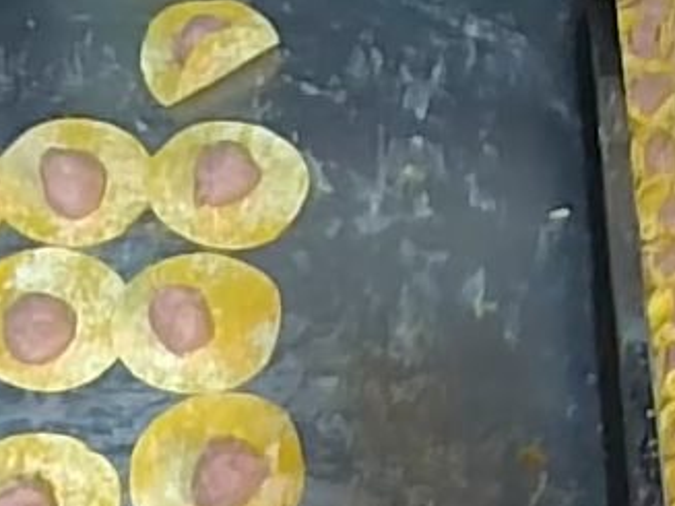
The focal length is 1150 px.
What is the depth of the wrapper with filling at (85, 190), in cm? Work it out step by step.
Edge pixels: (0, 183), (148, 183)
Actual size ≈ 7.9 cm
Apparent size = 148 − 0 = 148 px
Distance = focal length × actual size ÷ apparent size = 1150 × 7.9 ÷ 148 = 61.4 cm
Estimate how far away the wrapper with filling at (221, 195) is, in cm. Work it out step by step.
Edge pixels: (148, 184), (312, 184)
Actual size ≈ 8.7 cm
Apparent size = 312 − 148 = 164 px
Distance = focal length × actual size ÷ apparent size = 1150 × 8.7 ÷ 164 = 61.0 cm
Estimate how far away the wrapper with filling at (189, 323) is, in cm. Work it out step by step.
Edge pixels: (119, 320), (282, 320)
Actual size ≈ 8.2 cm
Apparent size = 282 − 119 = 163 px
Distance = focal length × actual size ÷ apparent size = 1150 × 8.2 ÷ 163 = 57.9 cm
